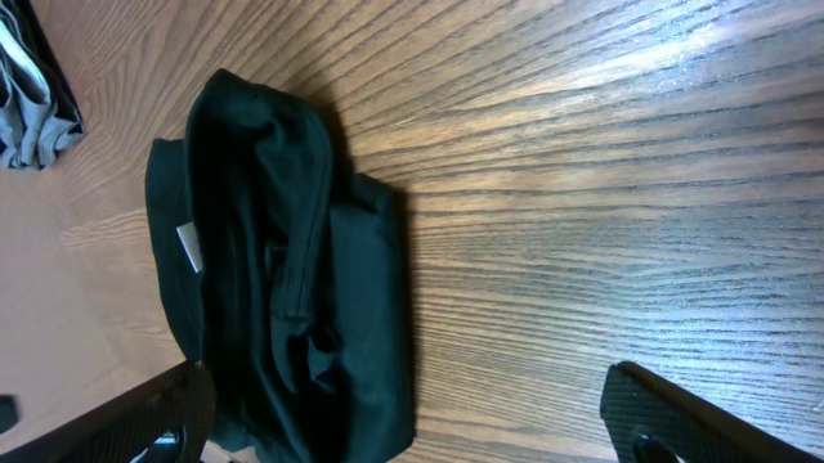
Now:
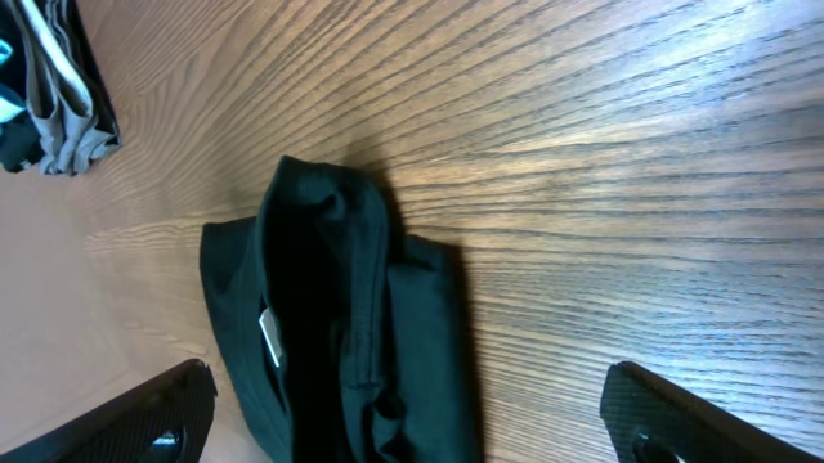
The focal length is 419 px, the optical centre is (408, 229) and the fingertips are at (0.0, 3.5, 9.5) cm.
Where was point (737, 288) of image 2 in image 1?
[709, 233]
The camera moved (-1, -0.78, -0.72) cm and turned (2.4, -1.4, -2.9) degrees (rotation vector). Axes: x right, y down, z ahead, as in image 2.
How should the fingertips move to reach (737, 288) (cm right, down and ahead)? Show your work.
Same point in image 1: (709, 233)
Lens distortion: small
Without the rotation = (709, 233) rotated by (-2.4, 1.4, 2.9) degrees = (724, 267)
Shift in y = 267 - 288 = -21 px
Pixels from centre = 267 - 229 = 38 px
Depth = (focal length * move down - pixels from centre * move ahead) / shift = (419 * (-0.78) - 38 * (-0.72)) / (-21) = (-326.82 - (-27.36)) / (-21) = -299.46 / (-21) = 14.3 cm
Right of the camera ~ 11.4 cm
Down from the camera ~ 2.0 cm
Offset = (right, down, depth) - fingertips = (11.4, 2.0, 14.3) - (0.0, 3.5, 9.5) = (11.4, -1.5, 4.8) cm
Between the fingers? no
